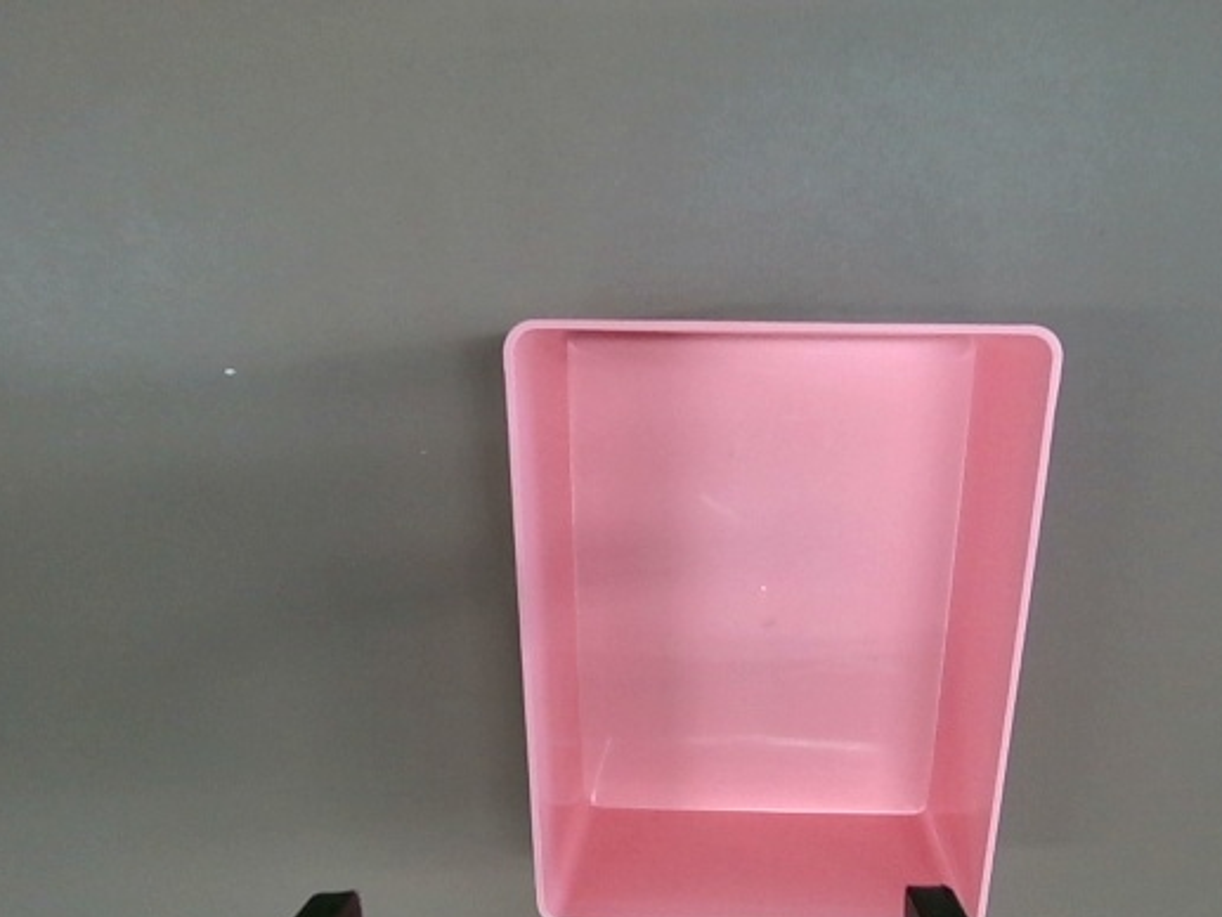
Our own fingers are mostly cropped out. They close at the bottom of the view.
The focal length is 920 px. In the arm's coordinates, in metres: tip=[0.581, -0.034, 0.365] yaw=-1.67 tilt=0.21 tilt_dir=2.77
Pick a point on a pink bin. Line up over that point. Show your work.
Pink bin: at (776, 518)
Going straight down, the gripper lands at: (707, 469)
Offset right in the picture ≈ 0.038 m
Offset up in the picture ≈ -0.028 m
Picture right, in the arm's axes = (cos(yaw), sin(yaw)) = (cos(-1.67), sin(-1.67)) = (-0.099, -0.995)
Picture up, in the arm's axes = (-sin(yaw), cos(yaw)) = (0.995, -0.099)
Move = offset right * picture right + offset up * picture up = 0.038 * (-0.099, -0.995) + (-0.028) * (0.995, -0.099) = (-0.032, -0.035) m
Goal = tip + move = (0.581, -0.034) + (-0.032, -0.035) = (0.549, -0.069) m
Length of the move = sqrt((-0.032)^2 + (-0.035)^2) = 0.047 m
Lined up before the move (within 0.02 m)? 0.047 >= 0.02, so no
